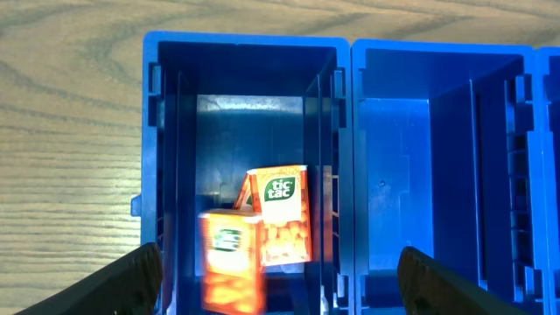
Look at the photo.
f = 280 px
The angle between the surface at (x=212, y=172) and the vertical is 89°.
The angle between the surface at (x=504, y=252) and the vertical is 2°.
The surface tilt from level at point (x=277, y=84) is 88°.
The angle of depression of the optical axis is 83°.
